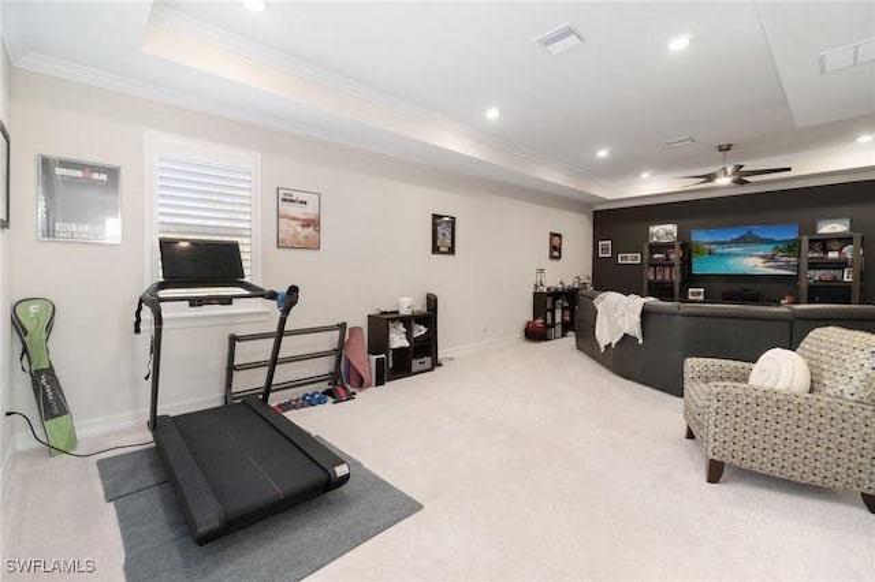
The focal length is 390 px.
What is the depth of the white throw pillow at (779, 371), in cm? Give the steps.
Edges: (748, 378), (811, 377)
True size ~ 38.2 cm
Size in the image = sqrt((811 - 748)**2 + (378 - 377)**2) = 63 px
Depth = focal length * true size / size in the image = 390 * 38.2 / 63 = 236.5 cm
